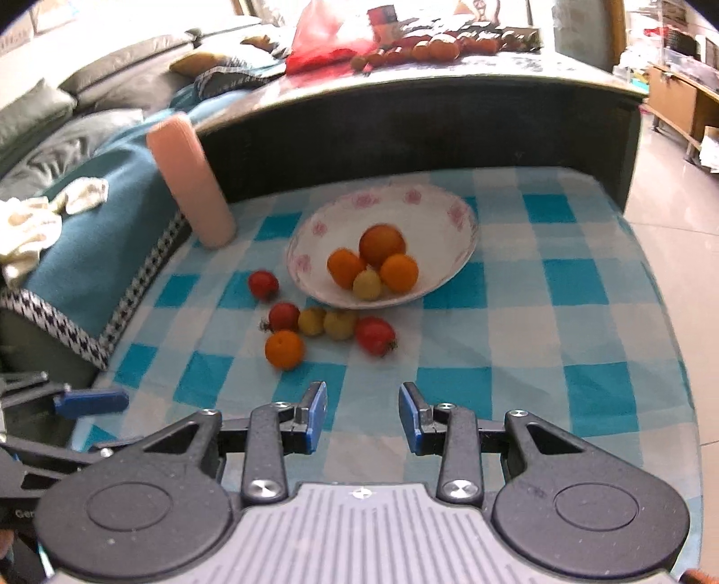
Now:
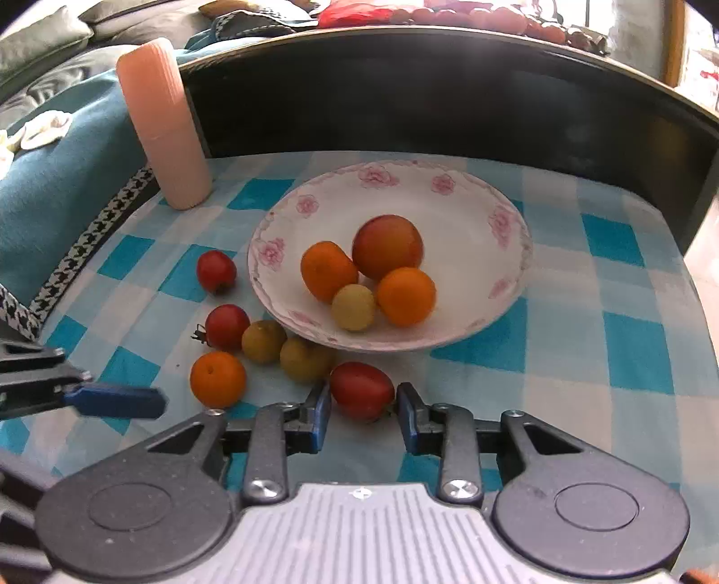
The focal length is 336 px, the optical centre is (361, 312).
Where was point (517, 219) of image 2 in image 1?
[466, 210]
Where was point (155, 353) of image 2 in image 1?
[227, 349]
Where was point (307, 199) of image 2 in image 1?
[318, 224]
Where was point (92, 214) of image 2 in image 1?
[139, 261]
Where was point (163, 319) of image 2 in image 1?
[227, 325]
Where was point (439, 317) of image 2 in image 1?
[422, 280]
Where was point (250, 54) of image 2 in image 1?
[249, 117]
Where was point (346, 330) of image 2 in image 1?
[364, 300]
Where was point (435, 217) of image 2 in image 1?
[411, 220]
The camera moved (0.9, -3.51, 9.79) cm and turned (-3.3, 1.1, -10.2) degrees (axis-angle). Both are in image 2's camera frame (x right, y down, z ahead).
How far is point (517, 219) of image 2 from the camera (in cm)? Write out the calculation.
Same point in image 1: (466, 210)
Lens distortion: too large to triangulate
Depth by eye ≈ 20.0 cm
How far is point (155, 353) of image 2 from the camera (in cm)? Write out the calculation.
Same point in image 1: (227, 349)
Lens distortion: too large to triangulate
Depth by eye ≈ 20.6 cm
